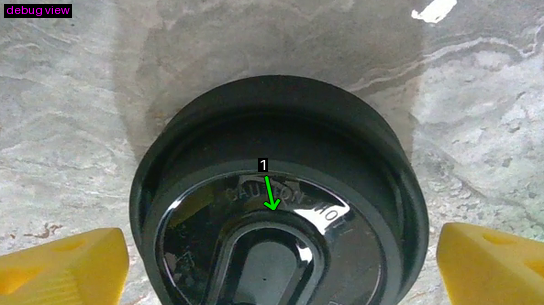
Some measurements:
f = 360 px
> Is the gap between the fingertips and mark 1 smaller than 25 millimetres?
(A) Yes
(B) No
A
